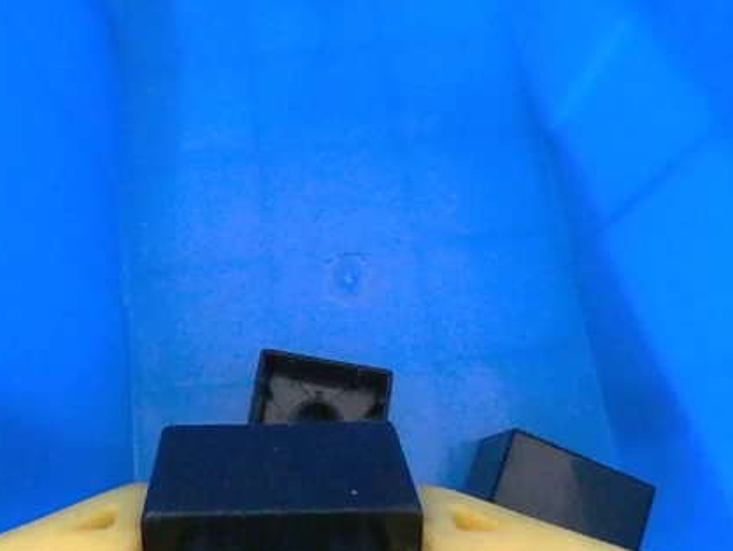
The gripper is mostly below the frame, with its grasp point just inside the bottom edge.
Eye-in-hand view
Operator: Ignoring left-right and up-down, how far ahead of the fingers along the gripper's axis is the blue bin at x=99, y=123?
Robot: 0.121 meters.
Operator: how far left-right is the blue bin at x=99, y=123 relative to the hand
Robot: Left: 0.050 meters.
